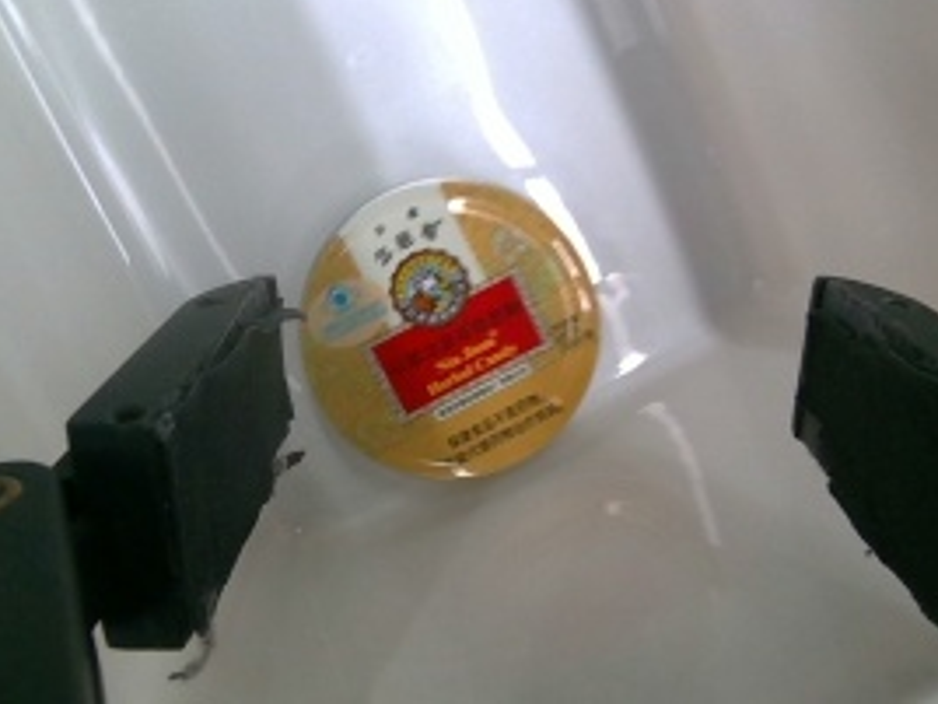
<question>Give an estimate of the overall length of the red label.</question>
<answer>0.035 meters</answer>
<question>open gripper how much for the gold round tin?</question>
<answer>0.067 meters</answer>
<question>Please tell me the depth of the red label as seen from the camera.</question>
<answer>0.174 meters</answer>
<question>To grasp the red label, what opening width is needed?</question>
<answer>0.015 meters</answer>
<question>Say the depth of the gold round tin.</question>
<answer>0.173 meters</answer>
